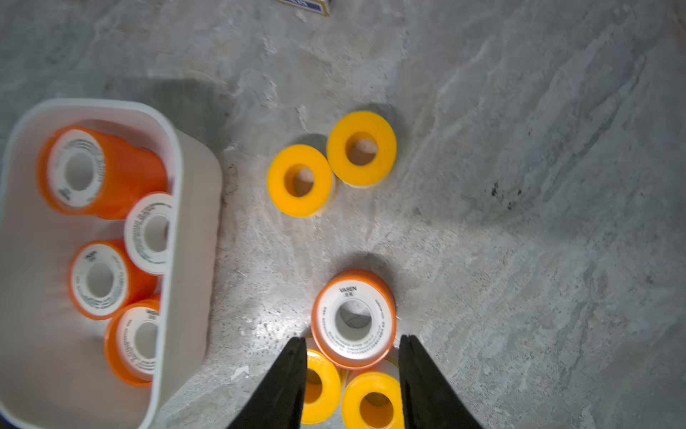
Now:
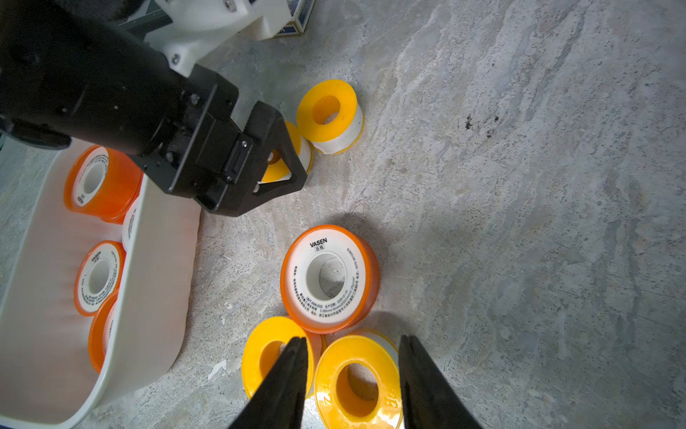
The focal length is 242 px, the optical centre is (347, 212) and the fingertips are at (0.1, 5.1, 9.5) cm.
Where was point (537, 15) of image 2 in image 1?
[581, 89]
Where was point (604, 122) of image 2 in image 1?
[600, 219]
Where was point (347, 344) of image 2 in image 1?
[370, 378]
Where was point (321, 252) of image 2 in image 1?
[350, 299]
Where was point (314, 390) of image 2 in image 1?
[341, 408]
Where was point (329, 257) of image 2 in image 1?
[353, 297]
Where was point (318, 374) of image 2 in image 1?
[345, 397]
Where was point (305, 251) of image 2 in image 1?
[334, 294]
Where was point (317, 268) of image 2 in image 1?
[341, 306]
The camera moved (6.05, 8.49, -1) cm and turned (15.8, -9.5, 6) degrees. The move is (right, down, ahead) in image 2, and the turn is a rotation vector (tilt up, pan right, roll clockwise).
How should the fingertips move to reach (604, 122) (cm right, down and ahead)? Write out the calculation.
In image 1: (600, 219)
Lens distortion: small
With the camera's turn undone = (600, 219) rotated by (-15.8, 9.5, -6) degrees = (718, 261)
Shift in y = 261 - 122 = 139 px
Pixels from centre = 261 - 212 = 49 px
Depth = (focal length * move down - pixels from centre * move ahead) / shift = (242 * 8.49 - 49 * (-1)) / 139 = (2054.58 - (-49)) / 139 = 2103.58 / 139 = 15.1 cm
Right of the camera ≈ 16.1 cm
Down from the camera ≈ -5.2 cm
Offset = (right, down, depth) - fingertips = (16.1, -5.2, 15.1) - (0.1, 5.1, 9.5) = (16.0, -10.3, 5.6) cm
If I closed now, would that point be between the fingertips? no
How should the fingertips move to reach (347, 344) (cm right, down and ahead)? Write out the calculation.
In image 1: (370, 378)
Lens distortion: small
With the camera's turn undone = (370, 378) rotated by (-15.8, 9.5, -6) degrees = (453, 507)
Shift in y = 507 - 344 = 163 px
Pixels from centre = 507 - 212 = 295 px
Depth = (focal length * move down - pixels from centre * move ahead) / shift = (242 * 8.49 - 295 * (-1)) / 163 = (2054.58 - (-295)) / 163 = 2349.58 / 163 = 14.4 cm
Right of the camera ≈ 0.0 cm
Down from the camera ≈ 7.4 cm
Offset = (right, down, depth) - fingertips = (0.0, 7.4, 14.4) - (0.1, 5.1, 9.5) = (-0.1, 2.3, 4.9) cm
If I closed now, would that point be between the fingertips? no
